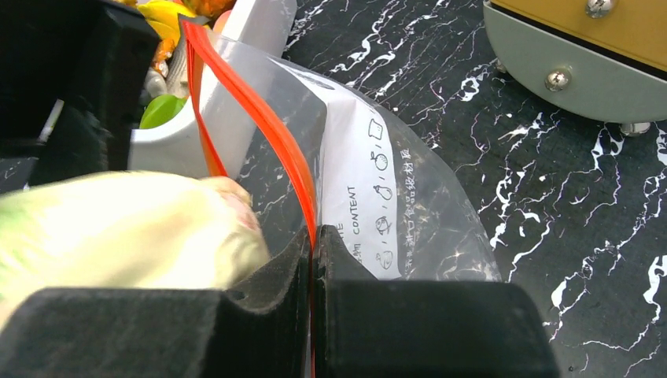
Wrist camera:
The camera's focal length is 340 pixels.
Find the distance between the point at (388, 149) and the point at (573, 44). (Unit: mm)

Around 270 millimeters.

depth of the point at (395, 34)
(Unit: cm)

Around 51.2 centimeters.

